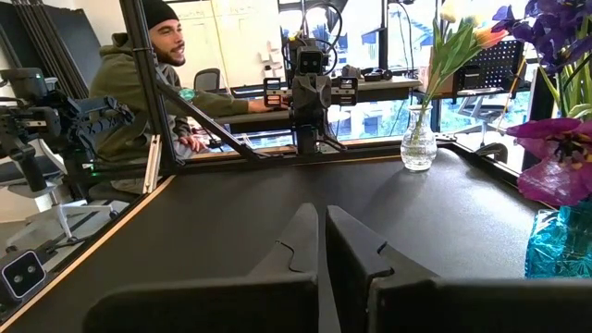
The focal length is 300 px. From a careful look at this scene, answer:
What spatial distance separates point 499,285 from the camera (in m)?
0.037

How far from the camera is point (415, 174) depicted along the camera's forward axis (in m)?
0.641

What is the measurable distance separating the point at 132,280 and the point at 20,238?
2760 mm

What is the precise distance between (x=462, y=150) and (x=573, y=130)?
58.1cm

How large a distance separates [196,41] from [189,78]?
0.383 m

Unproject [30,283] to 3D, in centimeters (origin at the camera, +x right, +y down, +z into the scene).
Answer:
(-33.5, 14.3, 36.7)

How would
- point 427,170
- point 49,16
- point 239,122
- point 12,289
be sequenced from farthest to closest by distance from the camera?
point 49,16, point 239,122, point 427,170, point 12,289

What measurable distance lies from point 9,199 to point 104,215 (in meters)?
0.774

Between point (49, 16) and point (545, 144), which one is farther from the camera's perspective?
point (49, 16)

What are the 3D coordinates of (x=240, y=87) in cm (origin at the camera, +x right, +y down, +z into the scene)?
(-66.2, -86.4, 325.7)

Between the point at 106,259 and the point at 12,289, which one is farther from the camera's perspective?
the point at 106,259

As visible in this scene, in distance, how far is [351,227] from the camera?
0.085 metres

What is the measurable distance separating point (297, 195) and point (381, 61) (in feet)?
3.810

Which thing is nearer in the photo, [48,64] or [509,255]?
[509,255]

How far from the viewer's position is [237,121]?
1.149 meters

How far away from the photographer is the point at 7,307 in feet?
1.135

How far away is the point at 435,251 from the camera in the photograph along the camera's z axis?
392 millimetres

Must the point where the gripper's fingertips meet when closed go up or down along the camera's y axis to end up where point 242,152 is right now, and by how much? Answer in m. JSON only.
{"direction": "up", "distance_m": 0.057}

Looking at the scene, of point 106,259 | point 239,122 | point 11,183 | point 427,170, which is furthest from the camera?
point 11,183

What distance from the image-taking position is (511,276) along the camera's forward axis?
13.38 inches

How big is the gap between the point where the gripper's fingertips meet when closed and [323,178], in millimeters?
555

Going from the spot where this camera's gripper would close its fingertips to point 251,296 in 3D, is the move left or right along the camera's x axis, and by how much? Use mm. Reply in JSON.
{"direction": "left", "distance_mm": 17}

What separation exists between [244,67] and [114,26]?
54.34 inches

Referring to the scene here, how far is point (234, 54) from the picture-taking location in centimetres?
314.7

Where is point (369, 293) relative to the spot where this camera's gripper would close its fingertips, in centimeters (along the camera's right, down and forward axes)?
(0.3, 0.7, -4.9)

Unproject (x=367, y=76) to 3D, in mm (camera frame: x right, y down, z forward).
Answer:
(268, -371, 1227)

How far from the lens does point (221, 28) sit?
306.2cm
